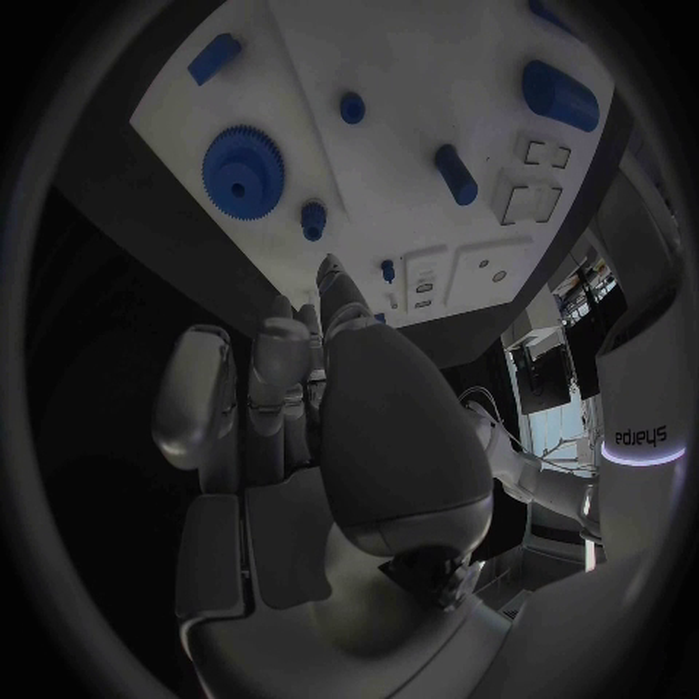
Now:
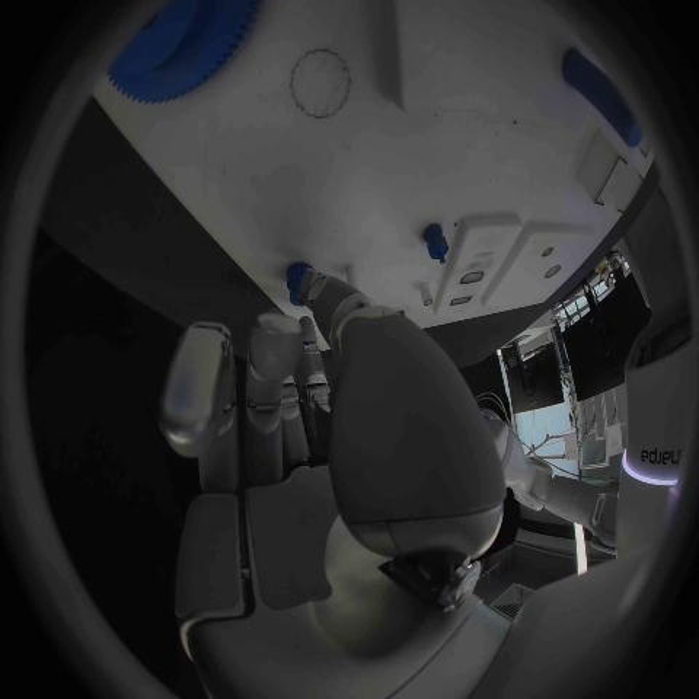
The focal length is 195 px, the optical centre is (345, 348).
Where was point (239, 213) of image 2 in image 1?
[278, 262]
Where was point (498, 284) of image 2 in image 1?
[450, 290]
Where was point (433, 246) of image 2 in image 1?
[385, 273]
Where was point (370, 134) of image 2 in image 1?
[340, 226]
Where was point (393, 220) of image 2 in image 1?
[360, 261]
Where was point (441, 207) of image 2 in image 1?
[388, 251]
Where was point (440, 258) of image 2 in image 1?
[389, 280]
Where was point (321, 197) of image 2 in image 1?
[319, 254]
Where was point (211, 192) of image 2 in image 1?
[264, 252]
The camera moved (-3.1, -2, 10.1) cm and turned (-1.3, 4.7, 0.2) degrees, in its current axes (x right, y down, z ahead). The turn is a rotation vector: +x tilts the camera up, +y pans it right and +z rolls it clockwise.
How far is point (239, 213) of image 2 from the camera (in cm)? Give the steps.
Match in image 1: (278, 262)
Lens distortion: too large to triangulate
Depth by eye ≈ 9.0 cm
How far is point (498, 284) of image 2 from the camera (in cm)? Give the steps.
Match in image 1: (450, 290)
Lens distortion: too large to triangulate
Depth by eye ≈ 16.7 cm
